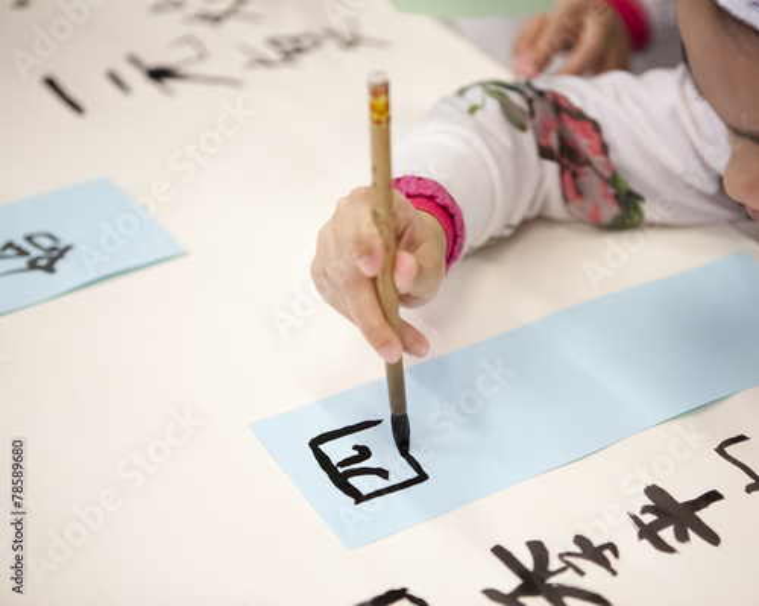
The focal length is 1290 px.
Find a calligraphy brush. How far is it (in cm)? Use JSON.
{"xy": [387, 239], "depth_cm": 70.4}
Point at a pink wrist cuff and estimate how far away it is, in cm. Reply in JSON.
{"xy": [437, 210], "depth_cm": 84.3}
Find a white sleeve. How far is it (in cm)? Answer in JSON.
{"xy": [576, 152], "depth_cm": 94.7}
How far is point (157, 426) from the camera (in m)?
0.769
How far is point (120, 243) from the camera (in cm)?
90.7
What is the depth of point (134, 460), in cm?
74.9
